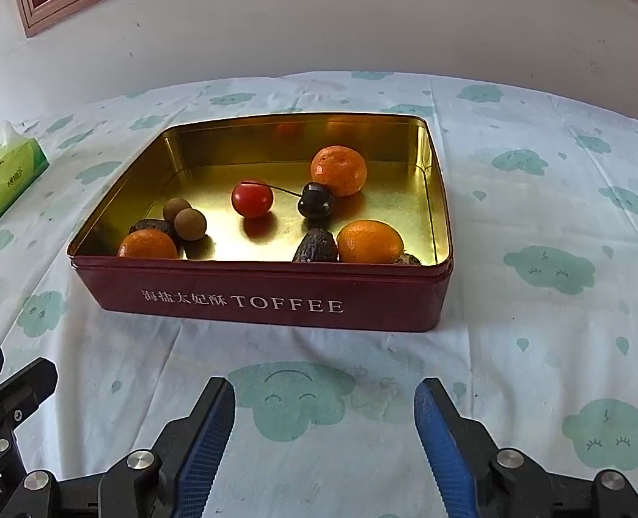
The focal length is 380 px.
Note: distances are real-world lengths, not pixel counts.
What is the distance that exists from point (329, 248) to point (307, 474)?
12.0 cm

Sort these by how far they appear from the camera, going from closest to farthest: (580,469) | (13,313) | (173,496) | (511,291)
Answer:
(173,496) < (580,469) < (511,291) < (13,313)

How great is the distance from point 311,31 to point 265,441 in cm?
64.6

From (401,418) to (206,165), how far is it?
28.9cm

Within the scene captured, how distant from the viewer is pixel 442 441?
0.085m

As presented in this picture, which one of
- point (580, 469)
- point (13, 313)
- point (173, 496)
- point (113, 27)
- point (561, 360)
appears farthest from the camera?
point (113, 27)

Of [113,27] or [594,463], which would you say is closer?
[594,463]

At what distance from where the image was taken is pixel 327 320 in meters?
0.204

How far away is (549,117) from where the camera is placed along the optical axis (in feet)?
1.314

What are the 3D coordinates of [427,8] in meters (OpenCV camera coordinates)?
(0.177, -0.423, 0.508)

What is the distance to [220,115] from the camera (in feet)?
1.472

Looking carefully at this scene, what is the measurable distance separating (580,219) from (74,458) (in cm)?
40.2

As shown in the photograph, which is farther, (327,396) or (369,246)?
(369,246)

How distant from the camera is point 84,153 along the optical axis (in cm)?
44.3

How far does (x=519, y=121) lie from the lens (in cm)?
39.0

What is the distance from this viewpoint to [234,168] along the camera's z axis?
1.122 ft

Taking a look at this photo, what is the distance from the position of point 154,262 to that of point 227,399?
0.113 metres

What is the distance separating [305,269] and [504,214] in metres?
0.181

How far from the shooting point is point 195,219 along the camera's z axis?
262 millimetres

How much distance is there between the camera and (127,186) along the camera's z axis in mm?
273

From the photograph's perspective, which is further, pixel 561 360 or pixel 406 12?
pixel 406 12

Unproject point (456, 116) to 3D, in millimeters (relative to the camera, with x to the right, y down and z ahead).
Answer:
(157, -167, 396)

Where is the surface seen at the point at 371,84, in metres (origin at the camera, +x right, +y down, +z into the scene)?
(0.070, -0.241, 0.476)
